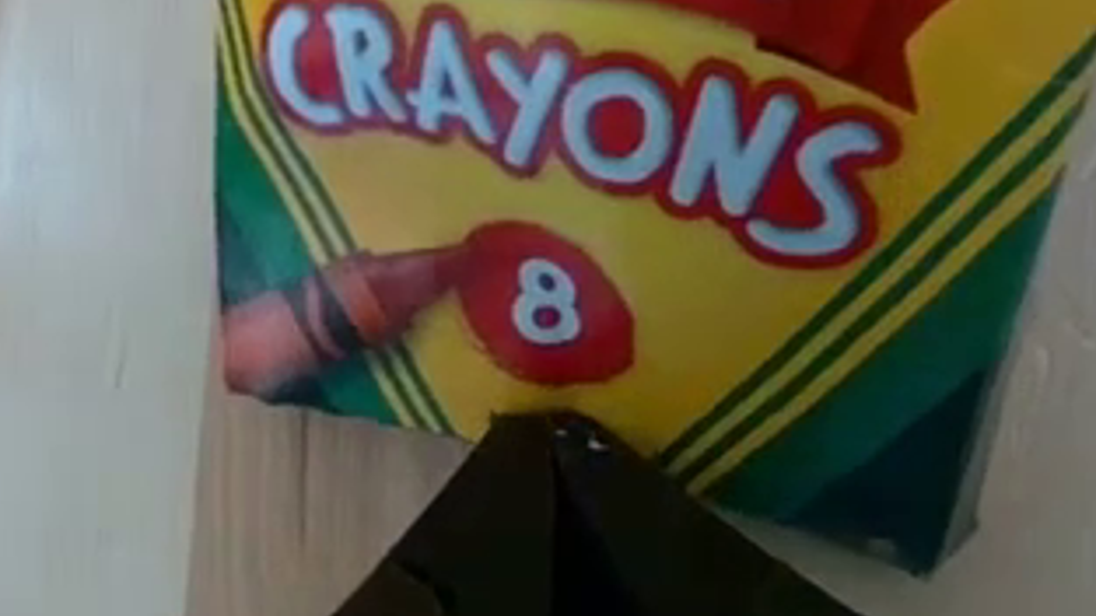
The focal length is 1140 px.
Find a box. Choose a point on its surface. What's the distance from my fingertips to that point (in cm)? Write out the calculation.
Where the fingertips would meet: pixel (543, 463), depth: about 10.9 cm
Box: pixel (663, 54), depth: about 9.4 cm
Ahead = object depth - fingertip depth = 9.4 - 10.9 = -1.5 cm
Right of the fingertips: about 0.8 cm
Down from the fingertips: about -3.6 cm
Straight-line distance = sqrt(ahead^2 + right^2 + down^2) = sqrt((-1.5)^2 + 0.8^2 + (-3.6)^2) = 4.0 cm
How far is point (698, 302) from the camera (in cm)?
9.6
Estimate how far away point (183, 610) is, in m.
0.122
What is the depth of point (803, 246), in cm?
9.3
